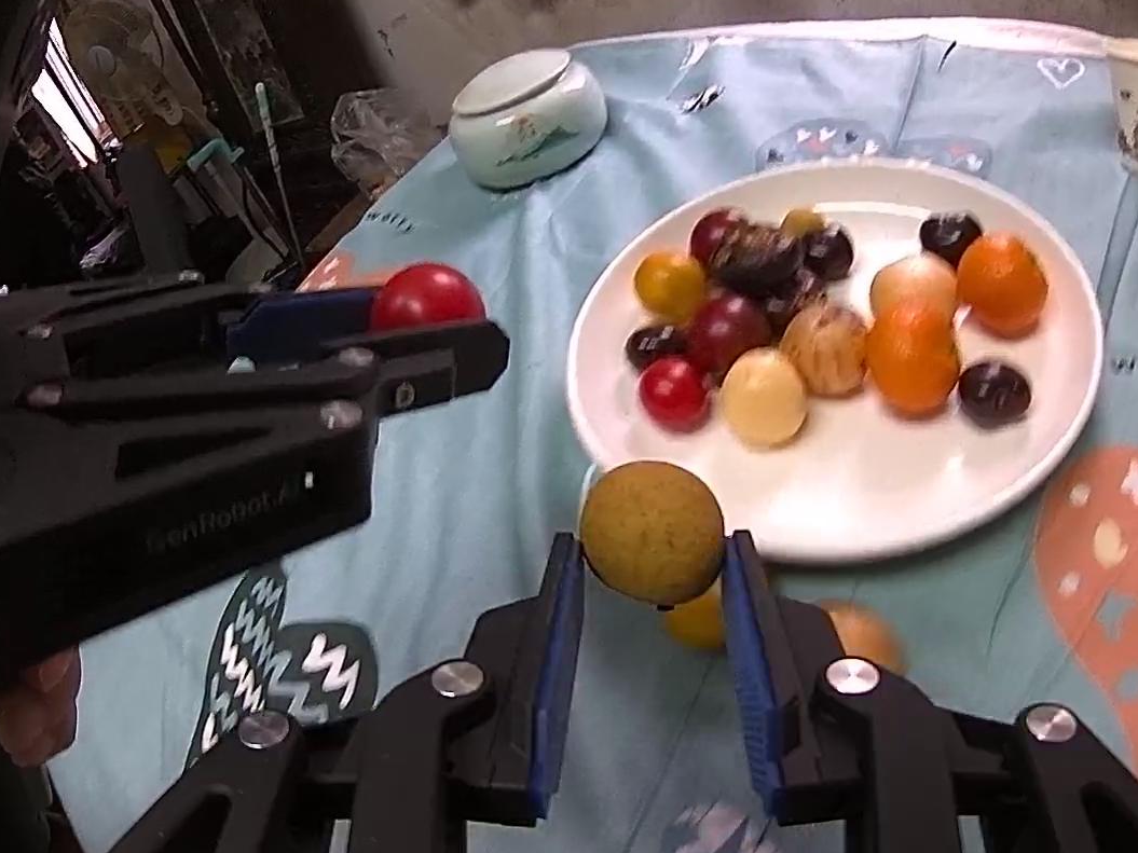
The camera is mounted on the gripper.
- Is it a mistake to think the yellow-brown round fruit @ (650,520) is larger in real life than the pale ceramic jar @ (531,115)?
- Yes.
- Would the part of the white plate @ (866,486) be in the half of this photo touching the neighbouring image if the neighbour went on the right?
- Yes.
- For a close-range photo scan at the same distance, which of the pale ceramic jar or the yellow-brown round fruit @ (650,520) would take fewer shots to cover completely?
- The yellow-brown round fruit.
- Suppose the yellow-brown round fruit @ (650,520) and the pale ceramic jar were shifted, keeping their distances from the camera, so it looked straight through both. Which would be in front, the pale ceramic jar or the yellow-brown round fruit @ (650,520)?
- The yellow-brown round fruit.
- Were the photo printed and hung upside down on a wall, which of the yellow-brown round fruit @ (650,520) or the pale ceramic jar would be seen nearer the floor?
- The pale ceramic jar.
